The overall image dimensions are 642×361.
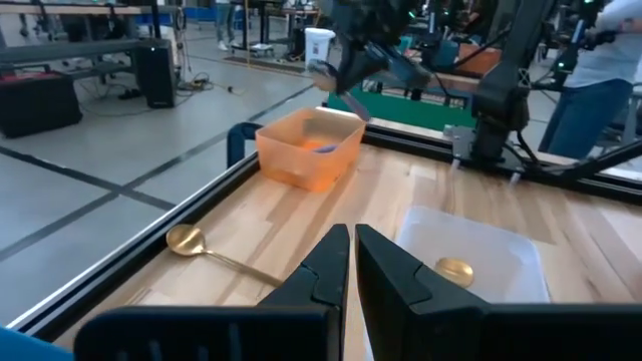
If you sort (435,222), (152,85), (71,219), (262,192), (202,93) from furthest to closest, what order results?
1. (202,93)
2. (152,85)
3. (71,219)
4. (262,192)
5. (435,222)

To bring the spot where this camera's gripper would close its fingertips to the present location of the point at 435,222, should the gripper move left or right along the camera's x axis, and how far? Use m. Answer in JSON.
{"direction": "right", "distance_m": 0.111}

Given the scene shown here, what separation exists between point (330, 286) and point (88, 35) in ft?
14.155

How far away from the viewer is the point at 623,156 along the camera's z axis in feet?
1.768

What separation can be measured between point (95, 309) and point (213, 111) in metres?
3.365

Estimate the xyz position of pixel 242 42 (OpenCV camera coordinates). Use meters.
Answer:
(-1.429, -2.490, 5.717)

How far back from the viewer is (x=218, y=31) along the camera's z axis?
553.0 cm

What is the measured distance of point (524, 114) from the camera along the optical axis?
553mm

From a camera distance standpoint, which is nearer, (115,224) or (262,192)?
(262,192)

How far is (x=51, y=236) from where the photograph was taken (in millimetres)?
1569

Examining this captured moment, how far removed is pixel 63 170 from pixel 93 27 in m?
2.261

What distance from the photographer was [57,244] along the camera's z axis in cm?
152.6

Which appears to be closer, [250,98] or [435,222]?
[435,222]

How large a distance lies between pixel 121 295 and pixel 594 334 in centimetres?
34.3

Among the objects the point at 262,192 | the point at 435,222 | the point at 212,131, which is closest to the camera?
the point at 435,222

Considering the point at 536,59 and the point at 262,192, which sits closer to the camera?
the point at 262,192

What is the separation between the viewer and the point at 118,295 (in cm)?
29.1

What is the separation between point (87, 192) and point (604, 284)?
232.7cm

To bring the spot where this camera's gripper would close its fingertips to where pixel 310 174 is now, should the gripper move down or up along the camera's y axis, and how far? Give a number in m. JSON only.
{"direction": "up", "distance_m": 0.031}

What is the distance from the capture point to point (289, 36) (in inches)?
230.95

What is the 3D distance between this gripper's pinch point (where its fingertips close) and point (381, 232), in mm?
321

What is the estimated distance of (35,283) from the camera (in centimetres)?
132.0

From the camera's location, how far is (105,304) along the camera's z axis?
0.926 ft

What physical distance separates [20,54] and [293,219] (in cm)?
337.8

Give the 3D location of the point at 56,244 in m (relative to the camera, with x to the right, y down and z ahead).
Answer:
(-1.265, 0.289, 1.525)

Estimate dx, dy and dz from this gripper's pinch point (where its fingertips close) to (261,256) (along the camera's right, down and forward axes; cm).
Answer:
(-7.8, 6.1, 24.8)

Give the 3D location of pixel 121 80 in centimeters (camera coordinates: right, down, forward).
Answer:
(-232.6, -118.7, 371.9)
